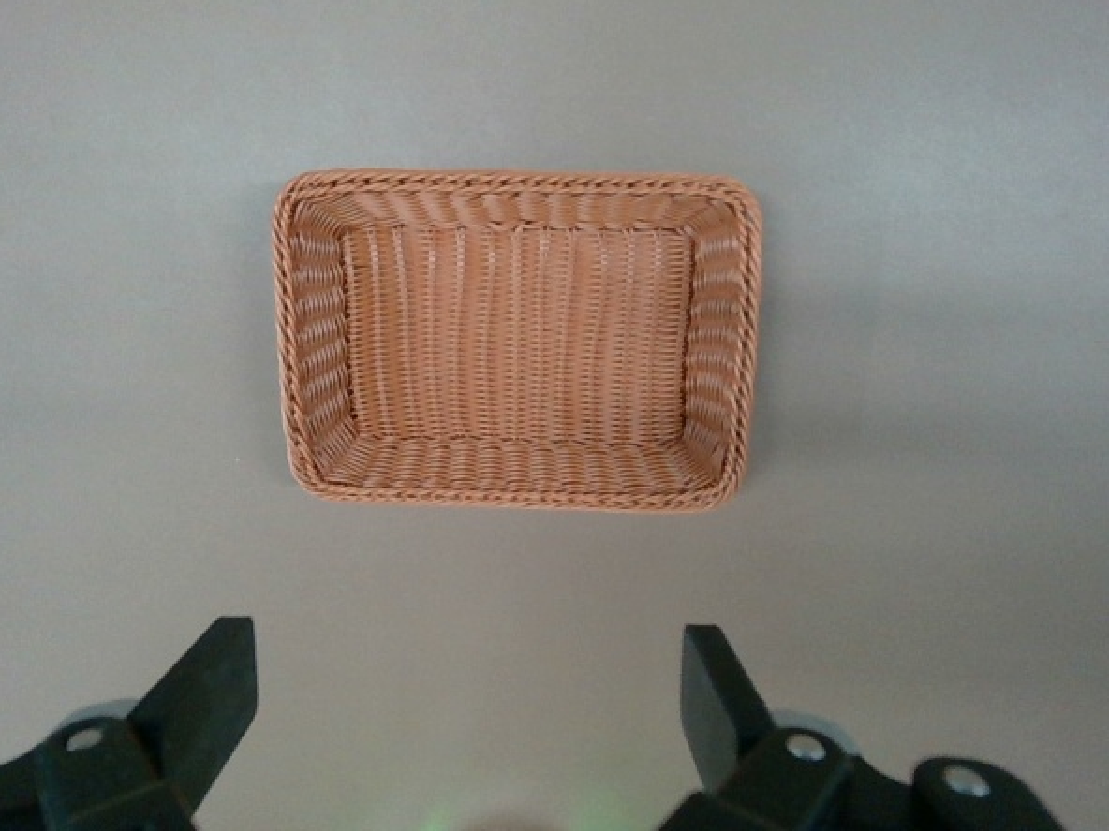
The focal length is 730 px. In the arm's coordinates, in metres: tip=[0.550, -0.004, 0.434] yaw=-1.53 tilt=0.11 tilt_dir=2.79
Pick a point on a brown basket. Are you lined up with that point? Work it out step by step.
Brown basket: at (529, 339)
Going straight down, the gripper lands at: (524, 367)
Gap right in the image: about 0.005 m
Gap up in the image: about 0.024 m
Image right, in the arm's axes = (cos(yaw), sin(yaw)) = (cos(-1.53), sin(-1.53)) = (0.041, -0.999)
Image up, in the arm's axes = (-sin(yaw), cos(yaw)) = (0.999, 0.041)
Move = gap right * image right + gap up * image up = 0.005 * (0.041, -0.999) + 0.024 * (0.999, 0.041) = (0.024, -0.004) m
Goal = tip + move = (0.550, -0.004) + (0.024, -0.004) = (0.574, -0.008) m
Length of the move = sqrt(0.024^2 + (-0.004)^2) = 0.024 m
Lined up (within 0.02 m)? 0.024 >= 0.02, so no
